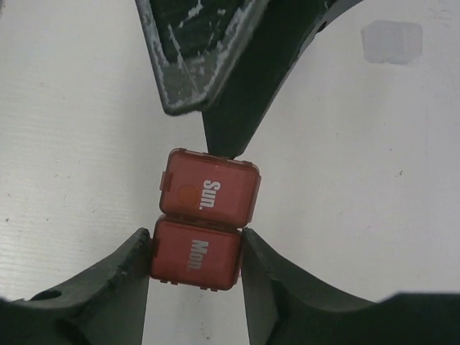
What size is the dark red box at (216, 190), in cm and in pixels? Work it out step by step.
Actual size: about 4.2 cm
Edges: (161, 179), (256, 198)
Apparent size = sqrt((256 - 161)^2 + (198 - 179)^2) = 97 px
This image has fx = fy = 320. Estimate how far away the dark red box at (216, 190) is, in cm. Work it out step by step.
Distance = focal length * actual size / apparent size = 320 * 4.2 / 97 = 13.9 cm
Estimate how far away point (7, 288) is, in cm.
24.0
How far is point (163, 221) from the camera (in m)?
0.137
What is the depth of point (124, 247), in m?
0.118
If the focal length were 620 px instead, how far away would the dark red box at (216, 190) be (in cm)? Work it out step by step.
Distance = focal length * actual size / apparent size = 620 * 4.2 / 97 = 26.8 cm
